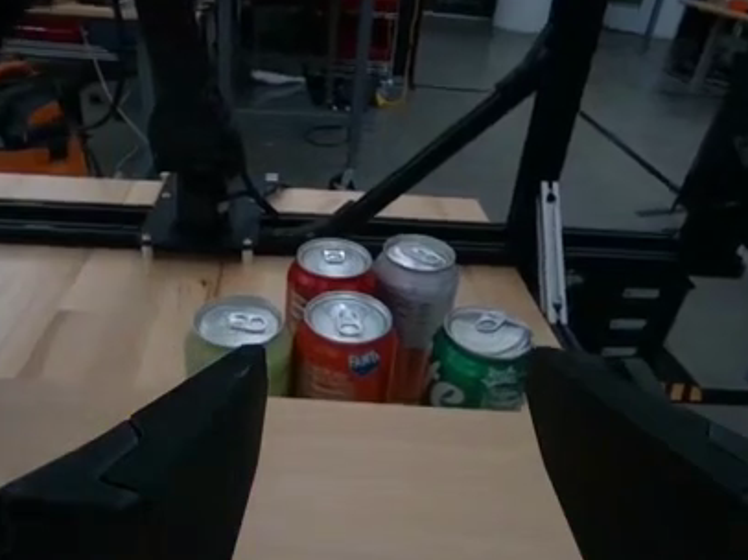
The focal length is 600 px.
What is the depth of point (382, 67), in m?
3.78
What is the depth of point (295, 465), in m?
0.24
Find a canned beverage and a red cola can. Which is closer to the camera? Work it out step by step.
Canned beverage: pixel (236, 321), depth ≈ 35.7 cm
Red cola can: pixel (334, 260), depth ≈ 42.4 cm
Comparison: 35.7 < 42.4
Answer: canned beverage
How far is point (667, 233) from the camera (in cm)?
75.0
